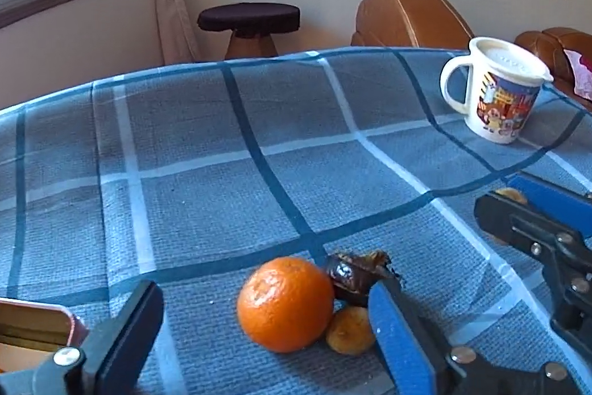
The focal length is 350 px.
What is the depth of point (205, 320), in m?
0.177
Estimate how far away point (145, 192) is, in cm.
25.2
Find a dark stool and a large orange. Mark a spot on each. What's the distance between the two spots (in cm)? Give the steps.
Dark stool: at (252, 22), depth: about 172.8 cm
Large orange: at (286, 299), depth: about 14.9 cm
Difference in the image plane: about 98.7 cm
Depth difference = 172.8 - 14.9 = 157.9 cm
Straight-line distance = sqrt(difference in the image plane^2 + depth difference^2) = sqrt(98.7^2 + 157.9^2) = 186.2 cm
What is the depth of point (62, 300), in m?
0.183
